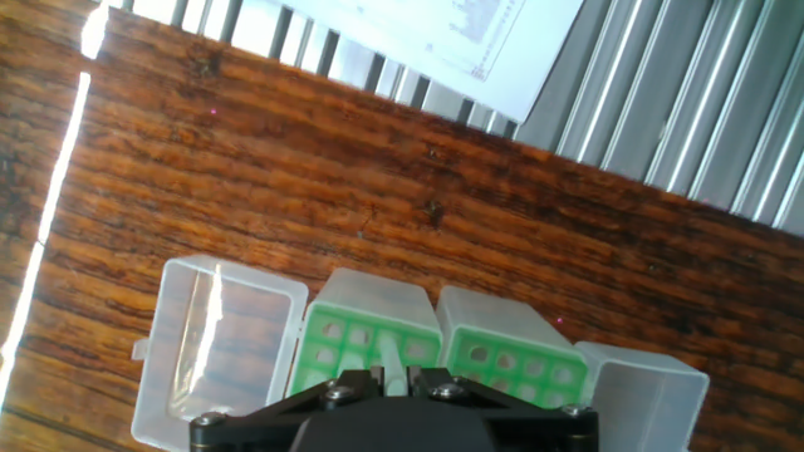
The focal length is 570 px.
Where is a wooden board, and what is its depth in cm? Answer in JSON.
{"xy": [246, 163], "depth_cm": 46.5}
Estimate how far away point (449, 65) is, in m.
0.458
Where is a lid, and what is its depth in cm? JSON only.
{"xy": [230, 308], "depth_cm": 47.8}
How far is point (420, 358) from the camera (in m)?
0.353
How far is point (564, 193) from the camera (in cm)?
47.4
